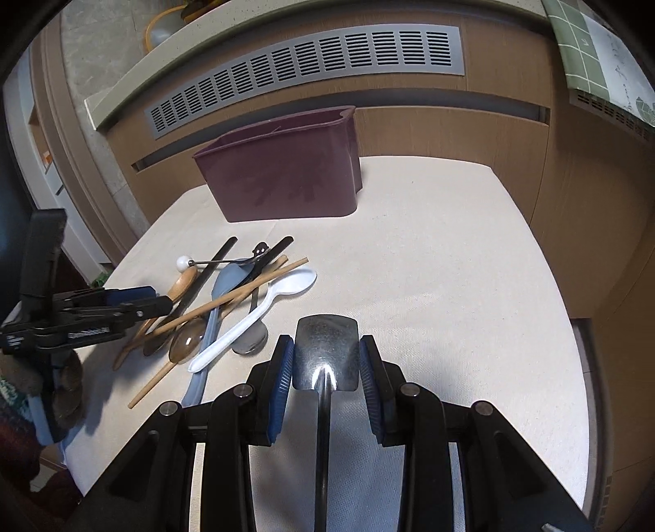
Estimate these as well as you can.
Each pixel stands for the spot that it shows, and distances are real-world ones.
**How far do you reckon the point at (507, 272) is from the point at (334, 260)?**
About 15.1 cm apart.

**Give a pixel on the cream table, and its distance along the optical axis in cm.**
(449, 253), 19.7 cm

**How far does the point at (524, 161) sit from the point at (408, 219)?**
Approximately 26.2 cm.

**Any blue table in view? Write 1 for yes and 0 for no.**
0

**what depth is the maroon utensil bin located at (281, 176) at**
Depth: 24.0 cm.

